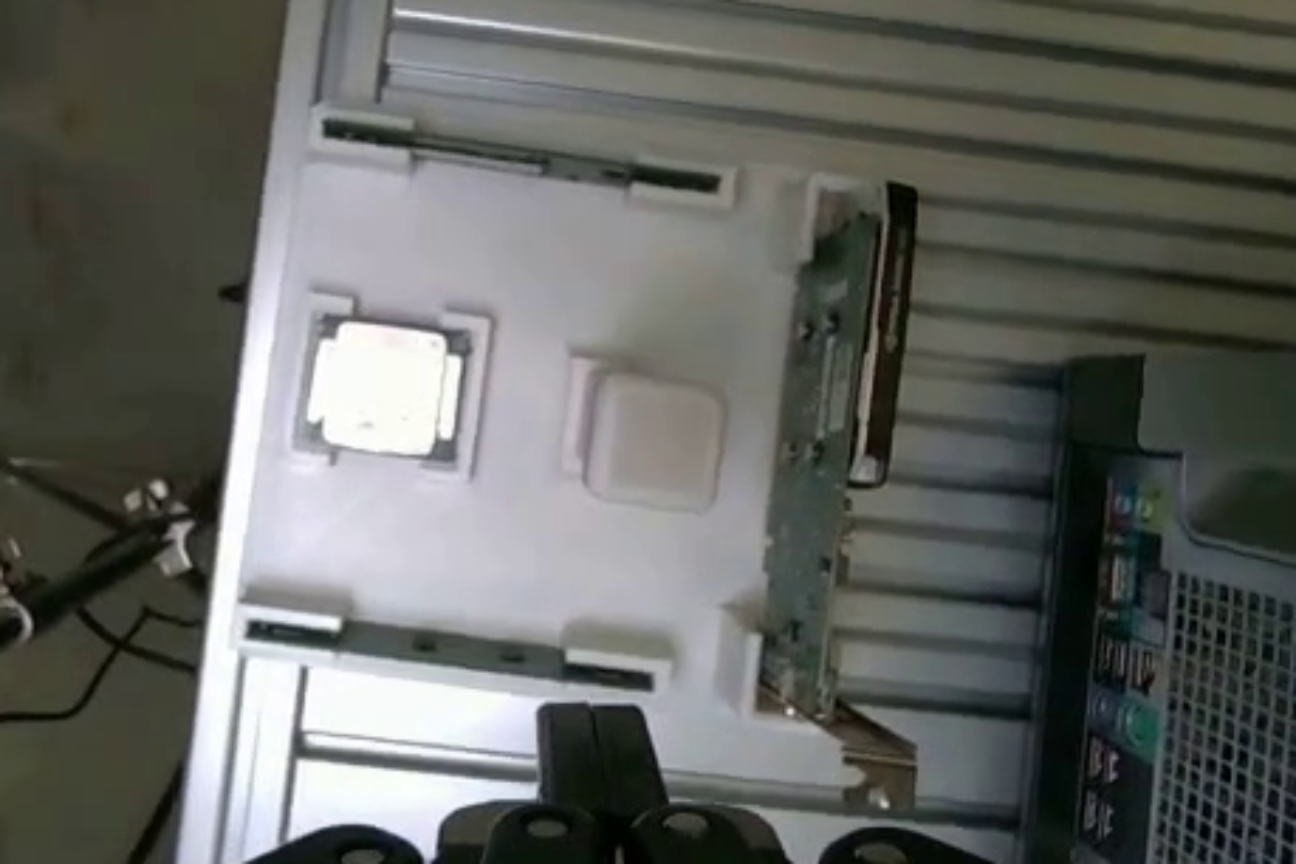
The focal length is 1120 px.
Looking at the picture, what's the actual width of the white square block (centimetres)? 2.9 centimeters
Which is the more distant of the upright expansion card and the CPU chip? the CPU chip
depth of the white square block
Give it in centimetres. 24.4 centimeters
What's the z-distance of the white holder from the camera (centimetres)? 38.7 centimeters
